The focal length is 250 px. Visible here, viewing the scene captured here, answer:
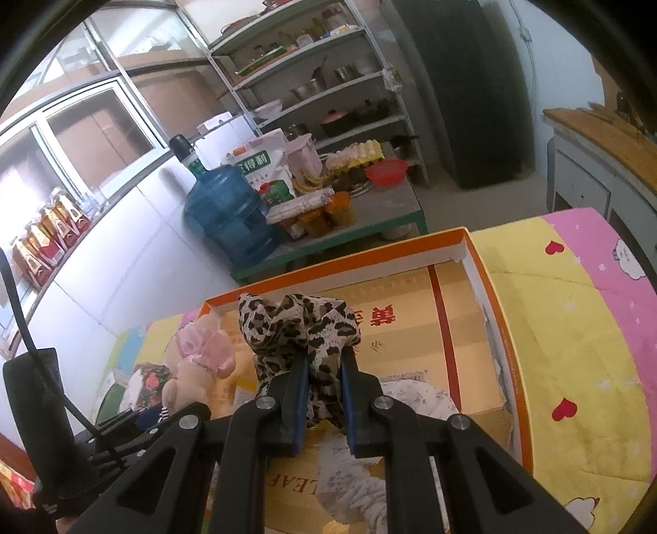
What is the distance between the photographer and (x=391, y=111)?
4.580 feet

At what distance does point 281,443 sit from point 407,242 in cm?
18.1

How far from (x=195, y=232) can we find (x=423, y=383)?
0.997 m

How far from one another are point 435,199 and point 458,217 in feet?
0.943

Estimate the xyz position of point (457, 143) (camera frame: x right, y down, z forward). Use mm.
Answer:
(846, -922, 1265)

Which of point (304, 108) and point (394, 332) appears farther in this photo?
point (304, 108)

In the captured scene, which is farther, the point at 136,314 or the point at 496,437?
the point at 136,314

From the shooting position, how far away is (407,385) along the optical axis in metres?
0.138

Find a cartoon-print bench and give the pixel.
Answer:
[575,329]

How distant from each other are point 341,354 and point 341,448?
0.195 ft

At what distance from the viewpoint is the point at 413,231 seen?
54.34 inches

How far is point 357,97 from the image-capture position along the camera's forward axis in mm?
1501

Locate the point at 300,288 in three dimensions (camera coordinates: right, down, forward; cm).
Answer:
(-2.5, 0.1, 25.3)

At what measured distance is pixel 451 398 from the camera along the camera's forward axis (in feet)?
0.399

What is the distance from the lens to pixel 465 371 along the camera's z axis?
0.443ft

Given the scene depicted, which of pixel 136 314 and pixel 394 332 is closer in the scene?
pixel 394 332

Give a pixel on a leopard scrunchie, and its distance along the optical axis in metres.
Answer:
(297,324), 0.111 metres

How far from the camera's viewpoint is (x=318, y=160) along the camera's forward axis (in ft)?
4.175

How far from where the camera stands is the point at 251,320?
4.59 inches
